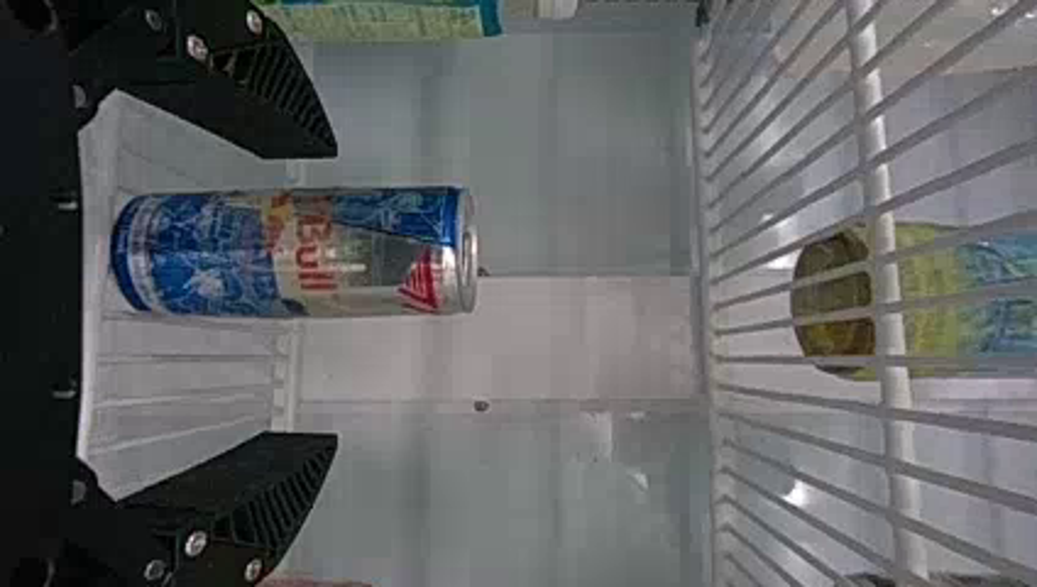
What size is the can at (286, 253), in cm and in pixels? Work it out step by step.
Real span ≈ 13.4 cm
Opposite edges: (111, 257), (475, 250)
Span in pixels = √((475 - 111)² + (257 - 250)²) = 364 px
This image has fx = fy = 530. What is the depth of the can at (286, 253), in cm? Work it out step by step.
Distance from the camera = focal length · real span / span in pixels = 530 · 13.4 / 364 = 19.5 cm
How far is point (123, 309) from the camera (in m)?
0.207
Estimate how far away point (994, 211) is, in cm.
37.8
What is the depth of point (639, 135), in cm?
37.1
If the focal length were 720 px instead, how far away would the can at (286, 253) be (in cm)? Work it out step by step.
Distance from the camera = focal length · real span / span in pixels = 720 · 13.4 / 364 = 26.5 cm
